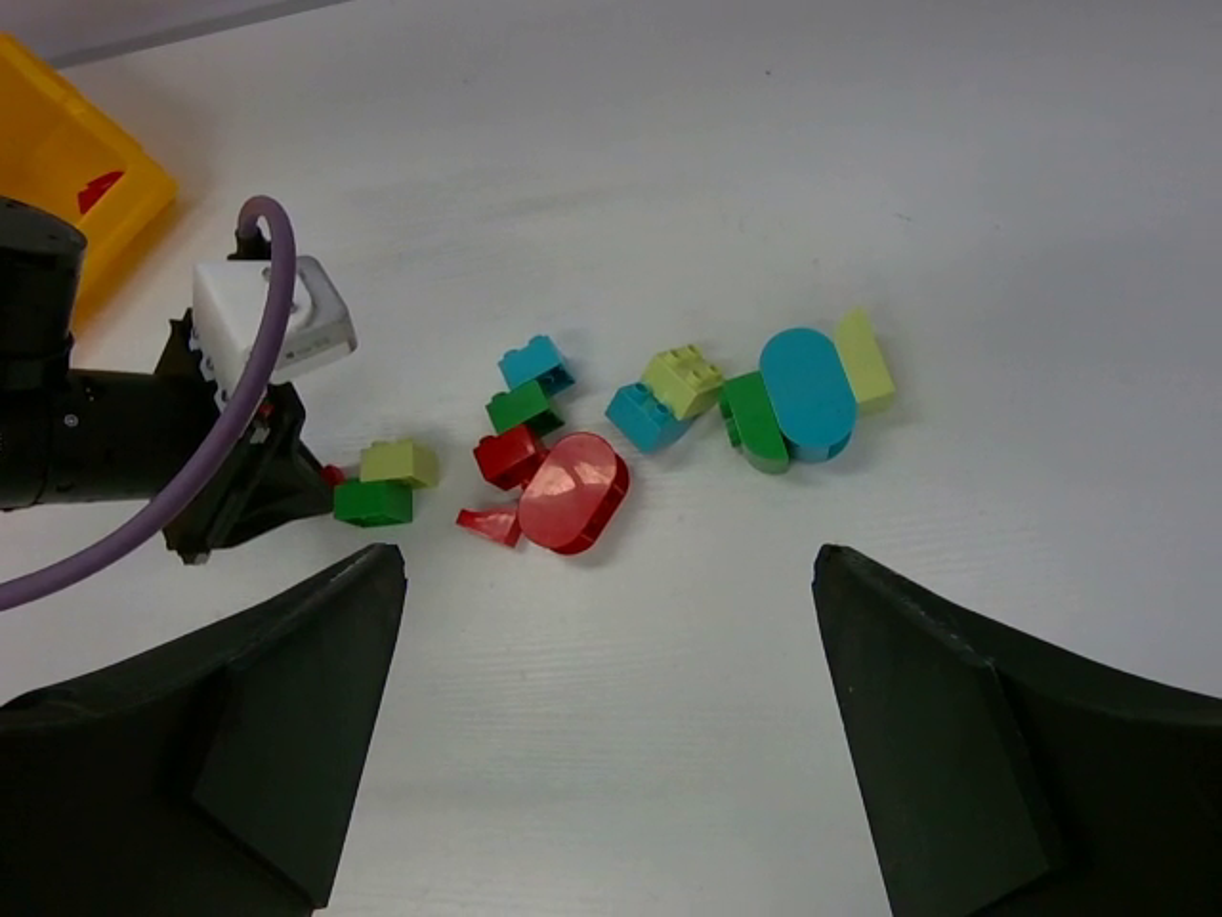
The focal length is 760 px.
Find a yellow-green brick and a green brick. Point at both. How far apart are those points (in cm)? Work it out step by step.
Yellow-green brick: at (860, 352), depth ≈ 36.3 cm
Green brick: at (367, 505), depth ≈ 40.4 cm
Offset in the image plane ≈ 26.2 cm
Depth offset = 40.4 - 36.3 = 4.1 cm
Total distance = √(offset in the image plane² + depth offset²) = √(26.2² + 4.1²) = 26.5 cm
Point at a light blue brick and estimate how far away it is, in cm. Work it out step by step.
Position in the image: (638, 415)
Opposite edges: (613, 397), (673, 441)
Size in the image = √((673 - 613)² + (441 - 397)²) = 74 px
Physical size ≈ 3.8 cm
Distance from the camera = focal length · physical size / size in the image = 760 · 3.8 / 74 = 39.0 cm
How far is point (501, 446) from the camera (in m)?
0.394
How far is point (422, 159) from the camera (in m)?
0.490
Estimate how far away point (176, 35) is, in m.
0.582
